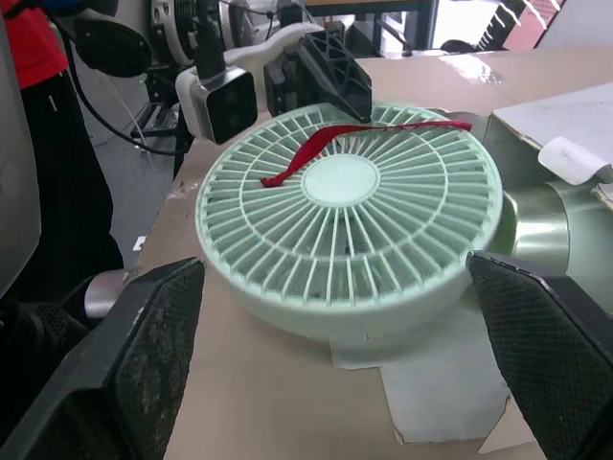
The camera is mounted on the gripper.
(1) quick check: pixel [163, 313] or pixel [375, 205] closer to cam?
(a) pixel [163, 313]
(b) pixel [375, 205]
Solution: a
(2) What's the range from the camera to the fan at pixel [351, 215]?
(a) 0.16 metres
(b) 0.09 metres
Solution: a
(3) Does the gap between the lens and pixel [321, 34] exceed 0.1 metres?
(a) Yes
(b) No
Solution: a
(4) Range to pixel [506, 357]?
(a) 0.05 metres
(b) 0.08 metres
Solution: b
(5) The fan at pixel [351, 215] to pixel [321, 34], how far?
(a) 0.13 metres
(b) 0.24 metres
Solution: a
(6) Quick one: pixel [429, 439] nearer the lens than pixel [396, 132]?
(a) No
(b) Yes
Solution: b
(7) What distance is pixel [149, 292] from the camera at?
(a) 0.07 metres
(b) 0.02 metres
(c) 0.04 metres
Solution: a
(8) Checking: how far is pixel [506, 357] from pixel [163, 313]?
(a) 0.13 metres
(b) 0.07 metres
(c) 0.23 metres
Solution: b
